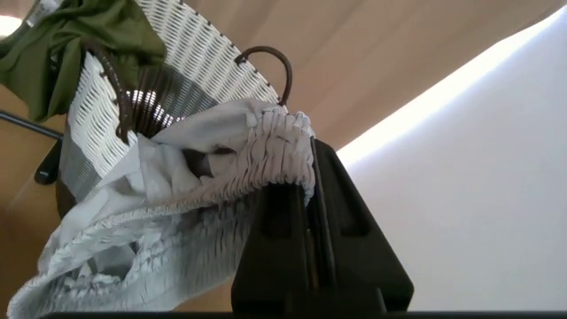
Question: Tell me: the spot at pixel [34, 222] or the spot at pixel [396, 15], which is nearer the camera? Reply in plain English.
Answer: The spot at pixel [34, 222] is nearer.

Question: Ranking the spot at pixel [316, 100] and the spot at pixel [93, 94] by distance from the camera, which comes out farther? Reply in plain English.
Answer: The spot at pixel [316, 100] is further away.

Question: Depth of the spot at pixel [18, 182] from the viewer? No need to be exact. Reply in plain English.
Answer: Depth: 606 mm.

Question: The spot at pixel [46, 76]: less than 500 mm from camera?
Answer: Yes.

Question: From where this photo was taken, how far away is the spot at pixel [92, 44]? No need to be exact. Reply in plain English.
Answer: I'd estimate 346 mm.

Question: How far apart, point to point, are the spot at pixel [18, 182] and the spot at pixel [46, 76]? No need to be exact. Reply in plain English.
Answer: Just about 373 mm.

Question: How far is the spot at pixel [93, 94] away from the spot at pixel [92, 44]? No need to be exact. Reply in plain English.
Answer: About 60 mm, straight-line.

